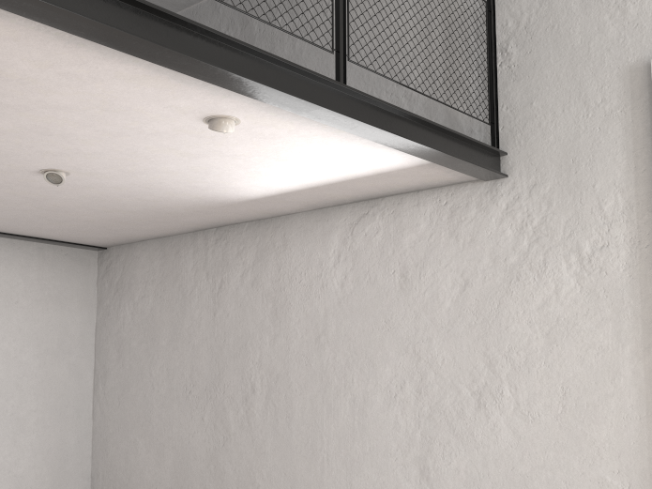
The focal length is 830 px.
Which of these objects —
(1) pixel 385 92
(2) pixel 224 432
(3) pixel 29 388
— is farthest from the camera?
(3) pixel 29 388

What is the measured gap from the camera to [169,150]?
4.42m

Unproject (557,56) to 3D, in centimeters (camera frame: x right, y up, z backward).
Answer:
(133, 107, -494)

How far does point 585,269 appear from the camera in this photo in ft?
15.3

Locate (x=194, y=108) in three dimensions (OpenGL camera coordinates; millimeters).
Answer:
(-595, 615, -3759)

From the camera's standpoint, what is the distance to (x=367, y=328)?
5552 mm

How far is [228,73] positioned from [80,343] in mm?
4738

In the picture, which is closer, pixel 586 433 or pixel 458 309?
pixel 586 433

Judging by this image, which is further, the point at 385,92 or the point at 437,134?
the point at 385,92

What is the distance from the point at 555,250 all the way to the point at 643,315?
0.60 meters

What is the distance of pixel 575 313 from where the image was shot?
15.3ft

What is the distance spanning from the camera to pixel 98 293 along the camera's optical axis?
7.57 m

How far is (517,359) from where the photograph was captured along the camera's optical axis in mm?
4845

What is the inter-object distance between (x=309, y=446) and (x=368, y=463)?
0.52 metres

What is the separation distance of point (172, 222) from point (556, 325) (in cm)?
306

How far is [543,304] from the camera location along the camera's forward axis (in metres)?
4.79

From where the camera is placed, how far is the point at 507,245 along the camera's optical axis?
498cm

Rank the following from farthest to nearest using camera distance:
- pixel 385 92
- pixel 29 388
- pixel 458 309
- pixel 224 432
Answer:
1. pixel 29 388
2. pixel 224 432
3. pixel 385 92
4. pixel 458 309

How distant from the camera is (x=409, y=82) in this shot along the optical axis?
18.3 ft

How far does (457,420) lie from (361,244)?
4.44 feet

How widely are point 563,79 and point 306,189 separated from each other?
64.8 inches

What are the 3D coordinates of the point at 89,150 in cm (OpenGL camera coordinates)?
(-127, 50, -440)

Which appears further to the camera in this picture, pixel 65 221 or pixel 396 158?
pixel 65 221
